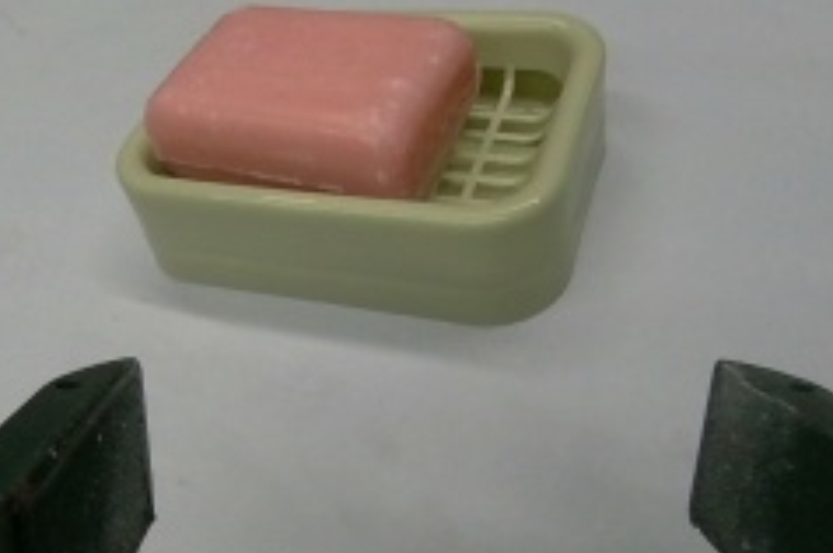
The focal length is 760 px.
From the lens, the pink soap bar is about 182 mm away.
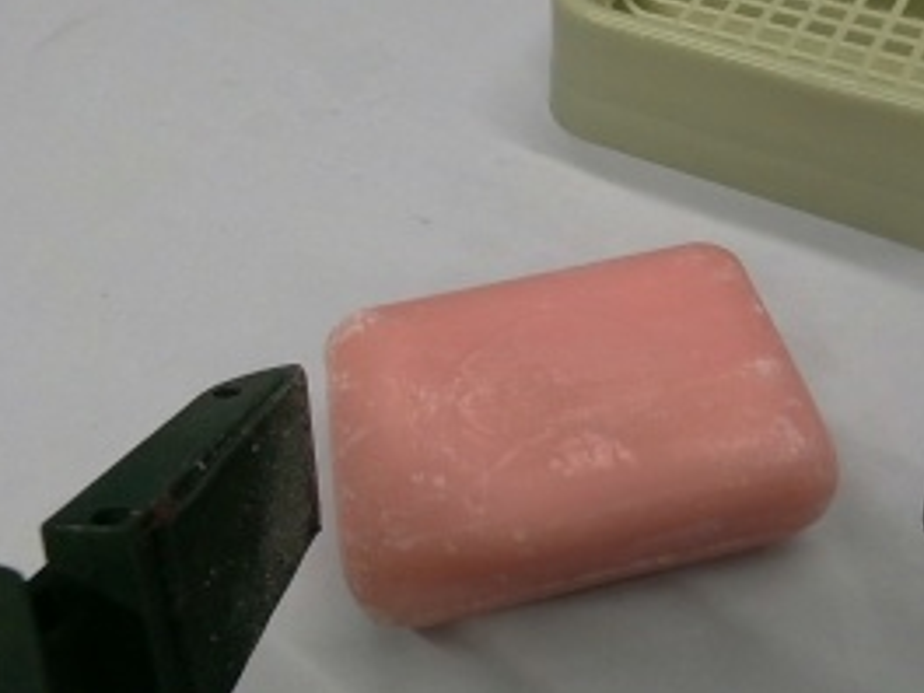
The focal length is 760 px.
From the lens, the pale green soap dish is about 154 mm away.
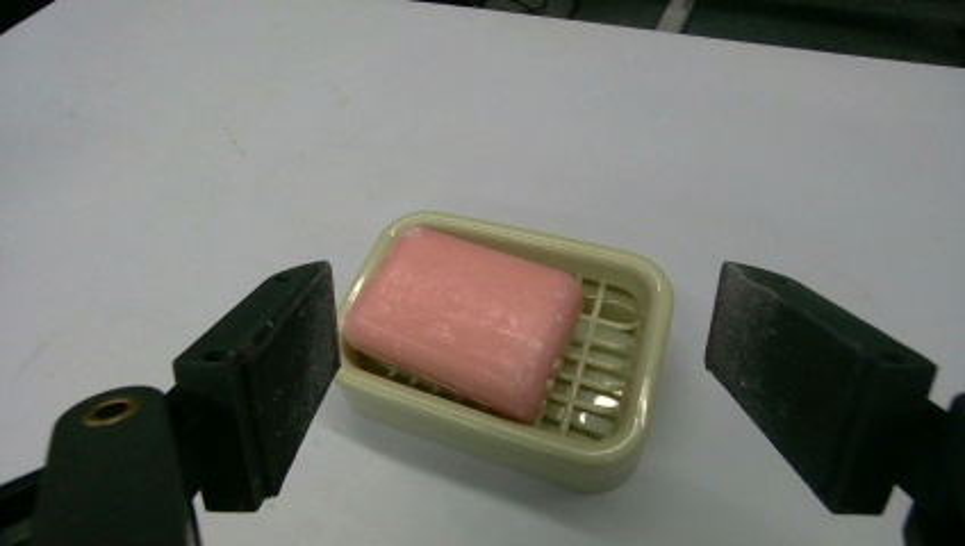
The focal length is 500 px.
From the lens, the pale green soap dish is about 155 mm away.
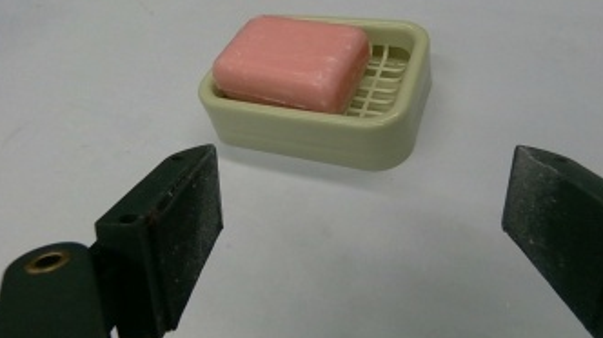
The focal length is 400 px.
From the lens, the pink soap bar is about 204 mm away.
